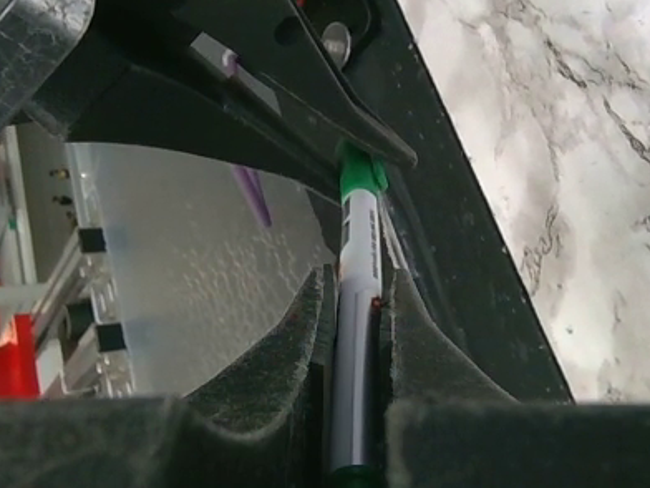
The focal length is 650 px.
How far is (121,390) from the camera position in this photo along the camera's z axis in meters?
0.739

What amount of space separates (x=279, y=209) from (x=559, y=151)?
0.229 m

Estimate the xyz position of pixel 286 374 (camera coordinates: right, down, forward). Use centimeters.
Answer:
(-0.5, 1.8, 9.1)

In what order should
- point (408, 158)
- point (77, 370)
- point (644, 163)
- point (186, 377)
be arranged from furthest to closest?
point (77, 370) > point (186, 377) > point (644, 163) > point (408, 158)

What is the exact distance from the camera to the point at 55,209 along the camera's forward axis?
234.3 cm

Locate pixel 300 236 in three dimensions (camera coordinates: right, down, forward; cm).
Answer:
(-1.5, -0.5, 43.6)

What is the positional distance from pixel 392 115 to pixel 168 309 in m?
0.351

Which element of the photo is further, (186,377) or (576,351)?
(186,377)

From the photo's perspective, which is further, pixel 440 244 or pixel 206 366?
pixel 206 366

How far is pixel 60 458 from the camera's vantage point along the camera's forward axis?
3.8 cm

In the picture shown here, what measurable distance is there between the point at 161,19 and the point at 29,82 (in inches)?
2.13

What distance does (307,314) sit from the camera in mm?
118

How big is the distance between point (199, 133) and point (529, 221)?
17.9 centimetres

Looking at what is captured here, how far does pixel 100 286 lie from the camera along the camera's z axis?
0.768 m

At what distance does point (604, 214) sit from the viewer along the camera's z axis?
25.5cm

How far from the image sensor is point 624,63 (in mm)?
243

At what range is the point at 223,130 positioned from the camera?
0.161 metres

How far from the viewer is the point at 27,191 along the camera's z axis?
2.276 m

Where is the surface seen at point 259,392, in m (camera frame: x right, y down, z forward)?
(-0.008, 0.019, 0.085)

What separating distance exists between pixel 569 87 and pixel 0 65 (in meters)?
0.240

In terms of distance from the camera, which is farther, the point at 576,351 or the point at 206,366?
the point at 206,366

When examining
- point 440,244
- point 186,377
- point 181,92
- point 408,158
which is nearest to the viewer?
point 181,92
